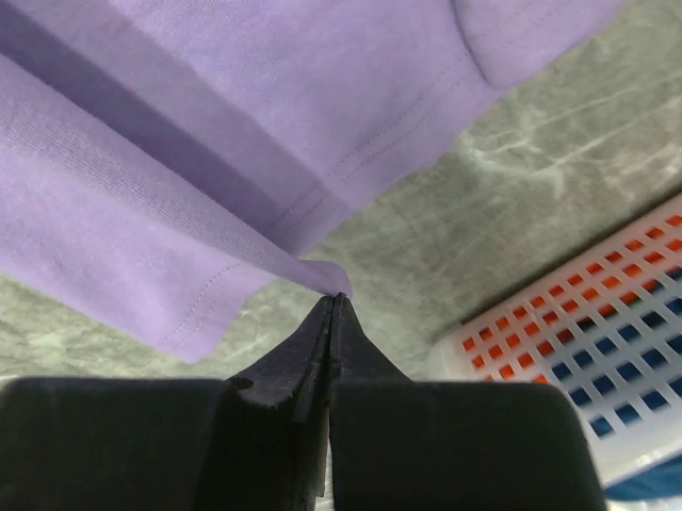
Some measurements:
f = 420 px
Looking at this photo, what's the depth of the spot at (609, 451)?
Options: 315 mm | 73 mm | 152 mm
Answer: 152 mm
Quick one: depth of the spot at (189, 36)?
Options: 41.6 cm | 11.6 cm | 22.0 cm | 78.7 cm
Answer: 11.6 cm
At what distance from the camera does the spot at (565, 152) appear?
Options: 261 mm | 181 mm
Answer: 181 mm
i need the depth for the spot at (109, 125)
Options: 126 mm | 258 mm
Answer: 126 mm
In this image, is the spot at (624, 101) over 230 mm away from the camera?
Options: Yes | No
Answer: No
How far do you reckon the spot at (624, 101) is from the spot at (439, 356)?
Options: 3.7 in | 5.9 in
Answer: 5.9 in
